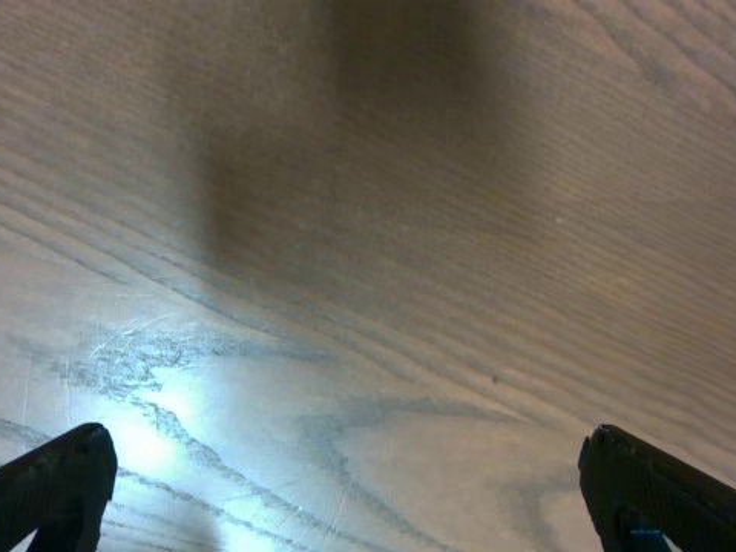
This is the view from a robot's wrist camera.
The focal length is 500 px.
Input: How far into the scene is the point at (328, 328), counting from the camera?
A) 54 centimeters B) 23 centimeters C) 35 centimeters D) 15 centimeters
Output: B
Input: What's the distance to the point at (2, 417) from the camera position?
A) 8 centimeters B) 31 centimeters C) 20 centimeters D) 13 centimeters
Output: C
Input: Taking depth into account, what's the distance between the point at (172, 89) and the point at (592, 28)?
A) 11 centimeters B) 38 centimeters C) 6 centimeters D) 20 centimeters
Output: D
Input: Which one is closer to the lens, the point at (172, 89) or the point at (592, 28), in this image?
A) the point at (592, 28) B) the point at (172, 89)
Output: B
